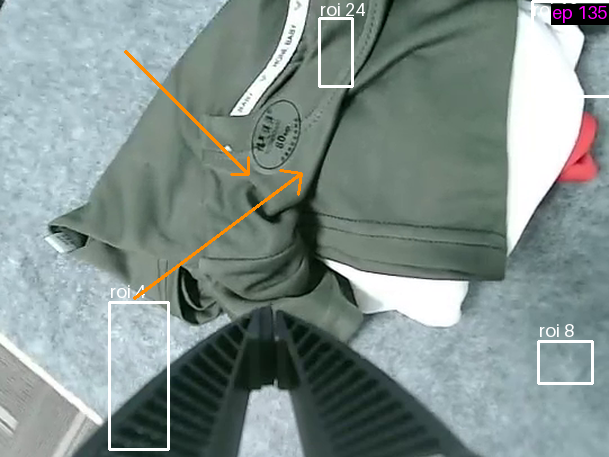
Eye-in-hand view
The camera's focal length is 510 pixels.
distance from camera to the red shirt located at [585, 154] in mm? 211 millimetres.
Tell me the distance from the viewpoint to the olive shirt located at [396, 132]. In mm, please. 189 millimetres.
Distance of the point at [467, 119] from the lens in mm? 188 millimetres.
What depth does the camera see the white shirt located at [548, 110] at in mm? 195 millimetres.
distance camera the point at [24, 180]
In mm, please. 274 millimetres.
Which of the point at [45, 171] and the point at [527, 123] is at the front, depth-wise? The point at [527, 123].
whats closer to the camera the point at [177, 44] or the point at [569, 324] The point at [569, 324].
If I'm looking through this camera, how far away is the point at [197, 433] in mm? 88 millimetres.
